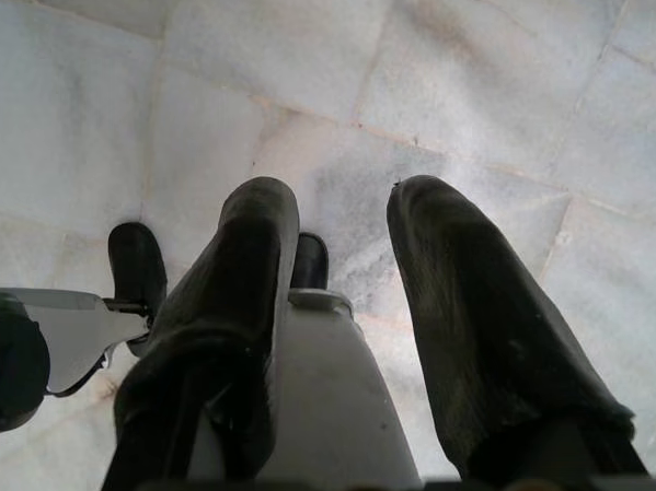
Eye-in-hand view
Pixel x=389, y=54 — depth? 23.5 inches, roughly.
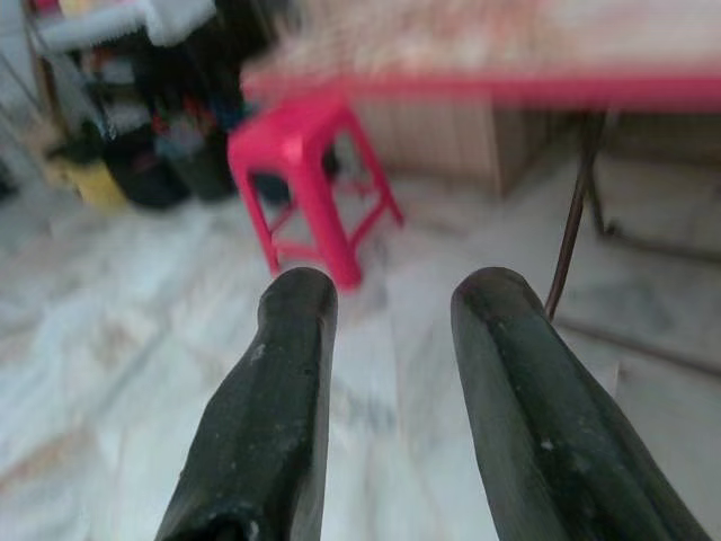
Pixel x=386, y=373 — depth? 39.9 inches, roughly.
